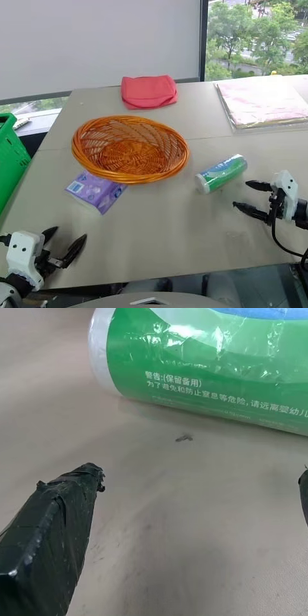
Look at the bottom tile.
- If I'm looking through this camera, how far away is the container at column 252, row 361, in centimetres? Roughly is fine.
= 12
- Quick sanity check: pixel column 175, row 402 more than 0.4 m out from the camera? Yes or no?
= No.
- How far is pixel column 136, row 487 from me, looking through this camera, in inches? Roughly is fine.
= 6
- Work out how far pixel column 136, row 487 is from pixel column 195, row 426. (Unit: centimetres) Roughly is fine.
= 5
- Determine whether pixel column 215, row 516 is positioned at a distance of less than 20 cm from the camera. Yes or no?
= Yes.
